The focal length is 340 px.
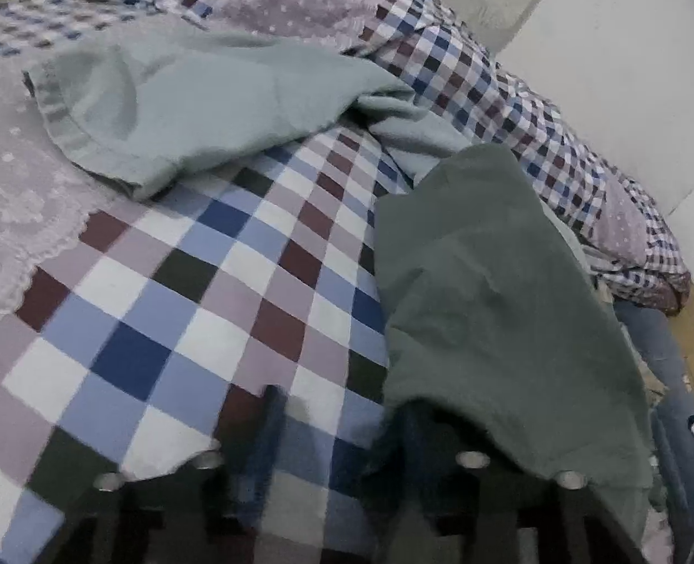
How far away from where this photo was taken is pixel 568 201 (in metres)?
0.59

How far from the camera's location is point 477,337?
16.9 cm

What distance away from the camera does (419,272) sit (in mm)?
184

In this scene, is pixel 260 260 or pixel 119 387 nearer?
pixel 119 387

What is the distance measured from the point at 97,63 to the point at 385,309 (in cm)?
27.1

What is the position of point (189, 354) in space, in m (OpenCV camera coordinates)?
(-0.057, 0.025, 0.112)

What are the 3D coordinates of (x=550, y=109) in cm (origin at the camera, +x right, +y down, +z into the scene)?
(43.1, -37.3, 56.4)

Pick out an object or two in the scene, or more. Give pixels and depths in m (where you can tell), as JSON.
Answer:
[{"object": "ridge", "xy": [483, 61], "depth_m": 0.480}, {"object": "pale wall", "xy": [622, 50]}]

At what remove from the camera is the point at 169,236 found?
14.2 centimetres

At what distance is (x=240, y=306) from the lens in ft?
0.46

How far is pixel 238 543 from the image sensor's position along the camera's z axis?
7.6 cm

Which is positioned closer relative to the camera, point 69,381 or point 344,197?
point 69,381

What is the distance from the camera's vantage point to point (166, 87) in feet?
0.73

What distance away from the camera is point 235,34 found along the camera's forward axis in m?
0.35

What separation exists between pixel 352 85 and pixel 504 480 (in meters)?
0.40

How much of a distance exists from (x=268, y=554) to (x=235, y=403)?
0.05 metres

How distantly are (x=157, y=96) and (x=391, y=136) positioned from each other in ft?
0.76
